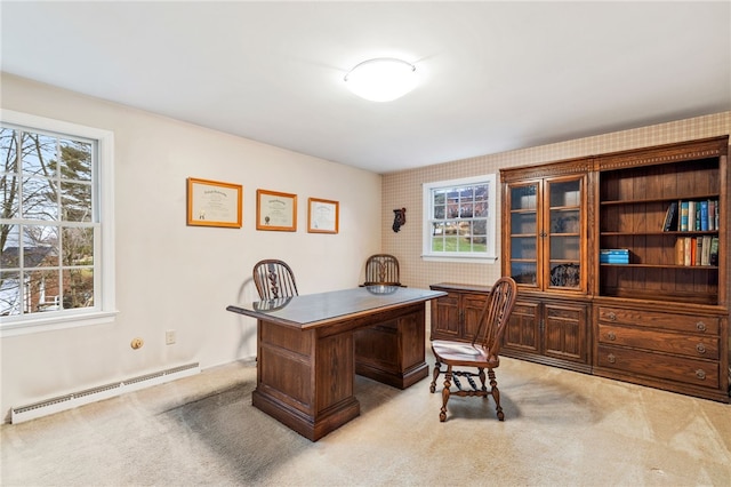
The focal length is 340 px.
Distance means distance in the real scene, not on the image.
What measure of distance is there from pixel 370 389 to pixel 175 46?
2772 millimetres

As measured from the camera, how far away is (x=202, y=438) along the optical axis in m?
2.11

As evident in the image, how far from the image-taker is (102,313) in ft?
8.80

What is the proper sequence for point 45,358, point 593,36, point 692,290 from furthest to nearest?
1. point 692,290
2. point 45,358
3. point 593,36

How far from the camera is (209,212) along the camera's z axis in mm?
3352

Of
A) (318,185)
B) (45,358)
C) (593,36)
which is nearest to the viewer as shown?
(593,36)

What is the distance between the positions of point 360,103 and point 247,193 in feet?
5.44

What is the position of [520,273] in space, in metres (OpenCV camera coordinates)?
(1.73, 0.34, 3.79)

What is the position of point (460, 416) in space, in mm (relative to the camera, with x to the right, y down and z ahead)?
(676, 1226, 2395)

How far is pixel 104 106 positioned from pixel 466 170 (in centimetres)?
386

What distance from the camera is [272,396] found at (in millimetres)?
2410

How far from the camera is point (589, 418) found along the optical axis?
2.37 m

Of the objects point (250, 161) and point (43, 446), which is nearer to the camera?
point (43, 446)

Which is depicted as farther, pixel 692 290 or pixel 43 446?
pixel 692 290

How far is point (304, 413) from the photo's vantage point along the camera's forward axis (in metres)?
2.16

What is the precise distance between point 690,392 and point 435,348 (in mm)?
2108

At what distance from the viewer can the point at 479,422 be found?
2320 mm

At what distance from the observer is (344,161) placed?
15.3 feet

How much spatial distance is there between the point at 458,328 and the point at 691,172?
8.76 feet

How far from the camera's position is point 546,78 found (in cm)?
232

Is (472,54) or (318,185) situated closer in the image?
(472,54)

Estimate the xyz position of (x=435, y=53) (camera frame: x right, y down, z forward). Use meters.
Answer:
(0.42, -1.14, 2.02)

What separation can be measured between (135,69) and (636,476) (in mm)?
3807
